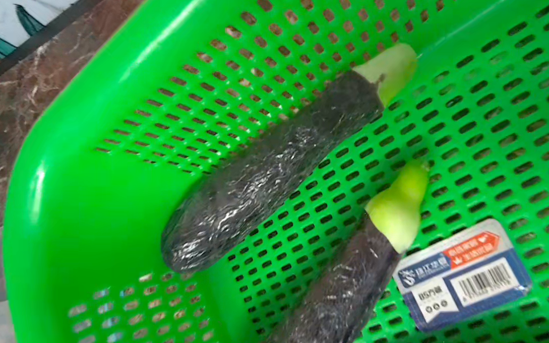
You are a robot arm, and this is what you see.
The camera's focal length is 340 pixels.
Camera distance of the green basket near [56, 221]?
It's roughly 16.0 cm from the lens.
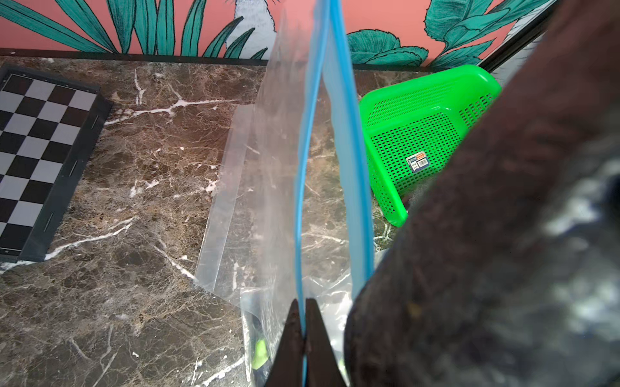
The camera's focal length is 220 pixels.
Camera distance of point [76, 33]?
It's roughly 37.8 cm from the lens.
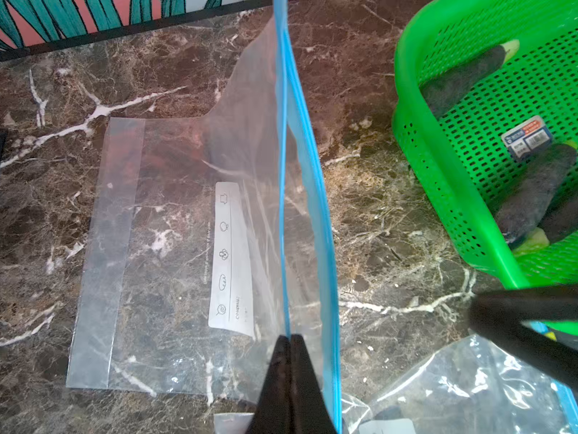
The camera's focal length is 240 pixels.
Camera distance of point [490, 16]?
It's roughly 21.8 cm from the lens.
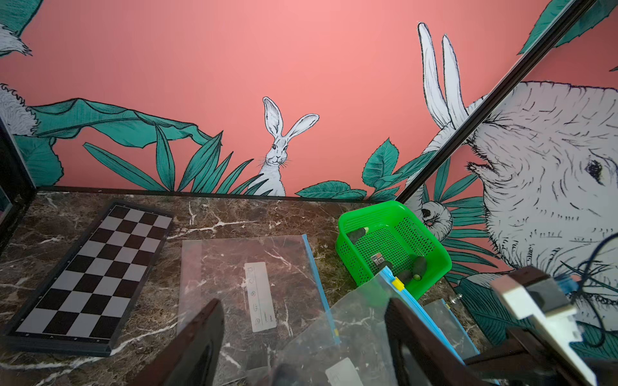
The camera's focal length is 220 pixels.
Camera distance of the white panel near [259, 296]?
It's roughly 48.5 cm from the lens.
